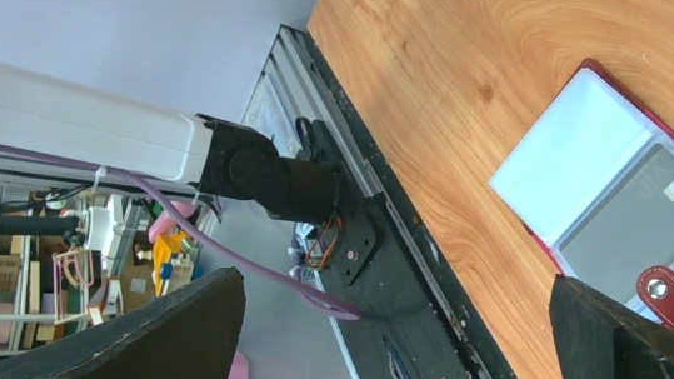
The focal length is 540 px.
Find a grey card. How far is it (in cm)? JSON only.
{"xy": [658, 212], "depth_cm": 28.0}
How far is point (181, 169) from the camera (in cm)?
44.4
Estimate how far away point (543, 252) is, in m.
0.349
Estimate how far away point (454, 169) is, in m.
0.427
